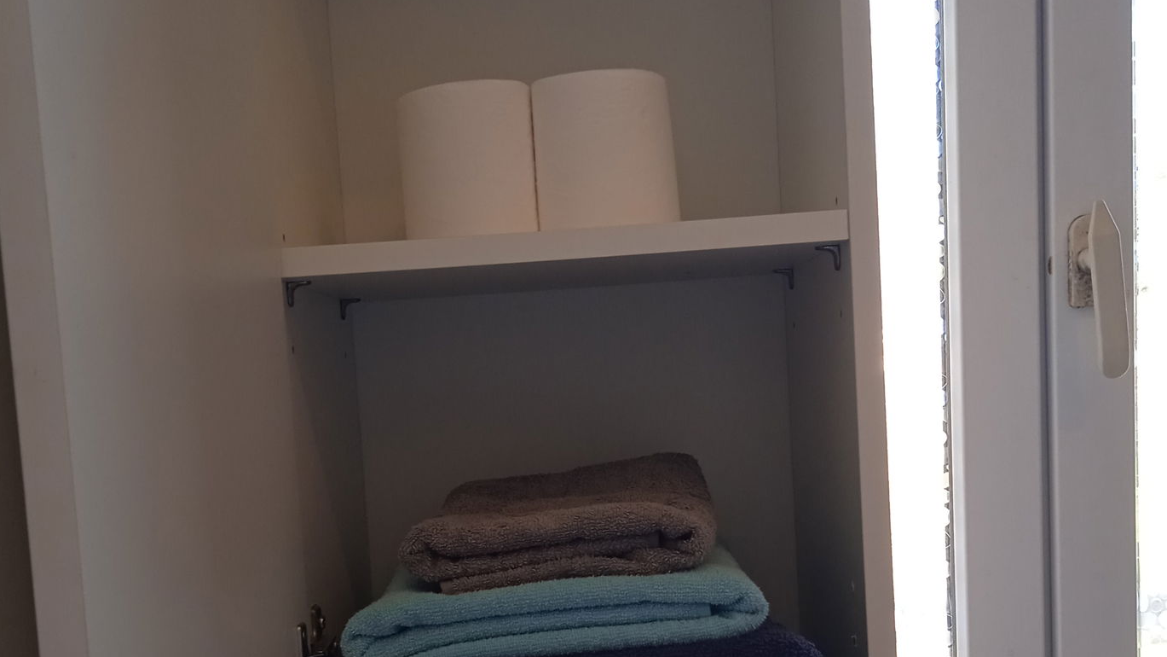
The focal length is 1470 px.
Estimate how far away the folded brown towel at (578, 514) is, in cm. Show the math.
Opposite edges: (402, 545), (712, 506)
True size ≈ 18.7 cm
Size in the image = √((712 - 402)² + (545 - 506)²) = 312 px
Depth = focal length · true size / size in the image = 1470 · 18.7 / 312 = 88.1 cm
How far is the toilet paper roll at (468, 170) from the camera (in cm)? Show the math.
Opposite edges: (465, 81), (465, 237)
True size ≈ 9.8 cm
Size in the image = 237 - 81 = 156 px
Depth = focal length · true size / size in the image = 1470 · 9.8 / 156 = 92.3 cm
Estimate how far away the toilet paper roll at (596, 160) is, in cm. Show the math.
Opposite edges: (605, 69), (605, 228)
True size ≈ 9.9 cm
Size in the image = 228 - 69 = 159 px
Depth = focal length · true size / size in the image = 1470 · 9.9 / 159 = 91.5 cm
